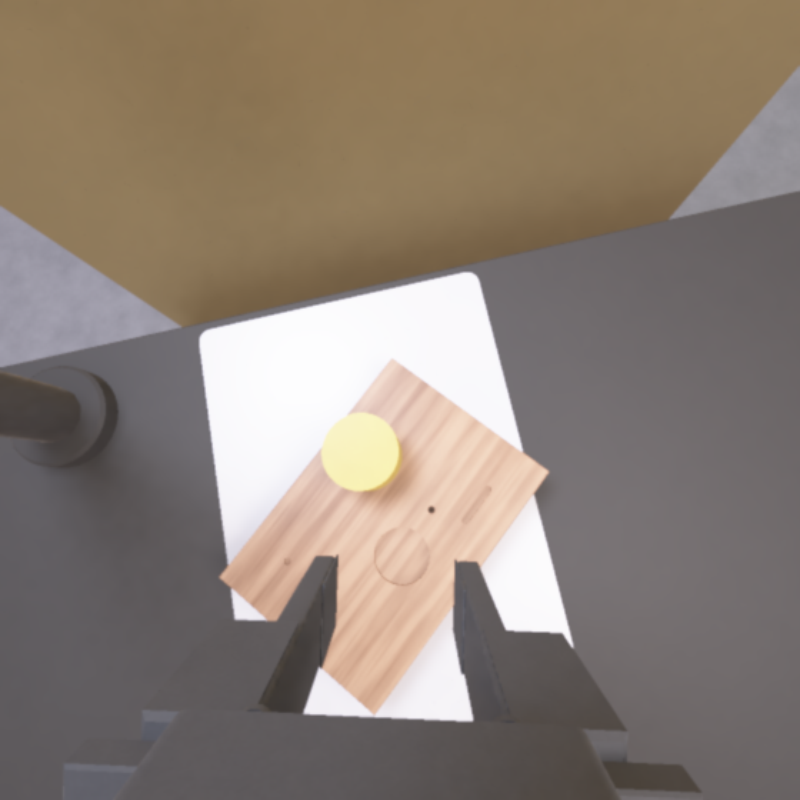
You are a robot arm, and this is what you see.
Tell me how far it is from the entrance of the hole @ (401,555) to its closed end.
~5 mm
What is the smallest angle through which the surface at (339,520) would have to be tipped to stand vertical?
~90°
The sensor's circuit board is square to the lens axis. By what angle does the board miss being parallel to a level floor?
~12°
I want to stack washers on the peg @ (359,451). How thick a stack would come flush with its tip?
~41 mm
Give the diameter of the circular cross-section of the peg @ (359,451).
~55 mm
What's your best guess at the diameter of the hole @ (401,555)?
~42 mm
